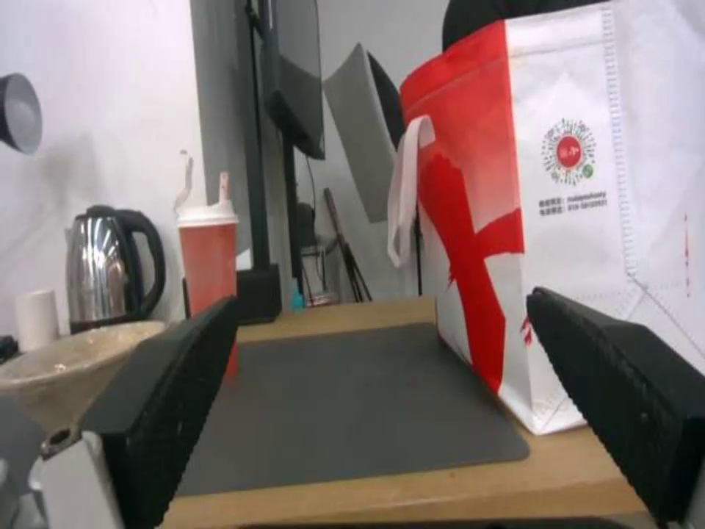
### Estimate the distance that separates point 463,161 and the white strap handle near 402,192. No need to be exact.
8 cm.

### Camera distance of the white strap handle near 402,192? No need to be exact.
41 cm.

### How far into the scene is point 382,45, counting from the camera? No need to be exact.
309 cm.

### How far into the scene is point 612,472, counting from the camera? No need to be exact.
27 cm.

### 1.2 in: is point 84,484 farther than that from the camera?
Yes.

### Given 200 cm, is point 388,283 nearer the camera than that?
No.

